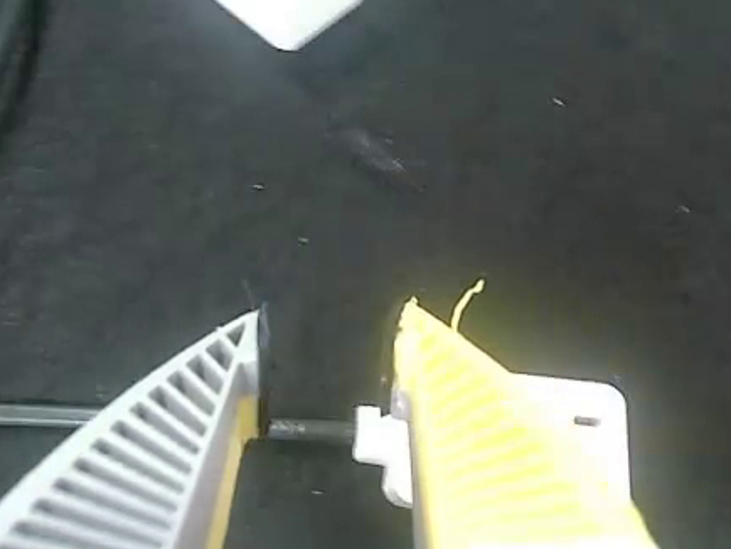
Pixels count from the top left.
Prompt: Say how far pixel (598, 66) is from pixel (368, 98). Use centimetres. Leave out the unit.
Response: 7.3

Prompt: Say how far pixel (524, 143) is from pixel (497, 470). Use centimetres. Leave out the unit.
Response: 13.8

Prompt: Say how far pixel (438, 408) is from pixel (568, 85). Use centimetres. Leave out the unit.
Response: 14.9

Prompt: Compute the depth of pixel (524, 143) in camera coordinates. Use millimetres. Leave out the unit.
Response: 213

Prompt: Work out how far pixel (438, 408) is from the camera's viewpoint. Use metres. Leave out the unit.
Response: 0.102

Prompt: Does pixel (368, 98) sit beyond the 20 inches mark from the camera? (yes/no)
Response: no

